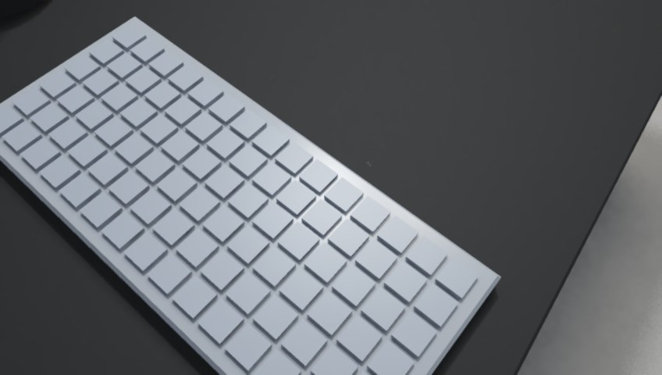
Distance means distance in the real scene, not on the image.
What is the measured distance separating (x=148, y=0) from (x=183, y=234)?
0.215m

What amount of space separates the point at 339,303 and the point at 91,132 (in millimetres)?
184

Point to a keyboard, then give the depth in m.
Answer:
(235, 218), 0.284 m

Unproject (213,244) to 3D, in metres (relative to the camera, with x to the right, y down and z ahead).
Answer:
(-0.062, 0.030, 0.276)

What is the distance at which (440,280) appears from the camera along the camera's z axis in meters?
0.268

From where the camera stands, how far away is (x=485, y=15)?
0.396 meters

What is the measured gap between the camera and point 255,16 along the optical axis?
391 millimetres

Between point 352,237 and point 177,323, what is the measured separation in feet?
0.323

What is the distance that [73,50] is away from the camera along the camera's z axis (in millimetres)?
370

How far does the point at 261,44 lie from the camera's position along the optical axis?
1.235ft

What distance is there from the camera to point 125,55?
345mm

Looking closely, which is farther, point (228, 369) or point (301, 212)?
point (301, 212)

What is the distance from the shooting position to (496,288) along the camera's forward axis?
28.4 cm

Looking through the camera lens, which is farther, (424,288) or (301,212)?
(301,212)

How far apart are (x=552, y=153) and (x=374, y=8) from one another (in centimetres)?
17.1

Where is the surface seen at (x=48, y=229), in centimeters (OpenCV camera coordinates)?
(-16.2, 2.4, 29.8)

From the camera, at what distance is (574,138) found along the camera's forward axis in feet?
1.107

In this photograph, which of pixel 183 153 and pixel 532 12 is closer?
pixel 183 153
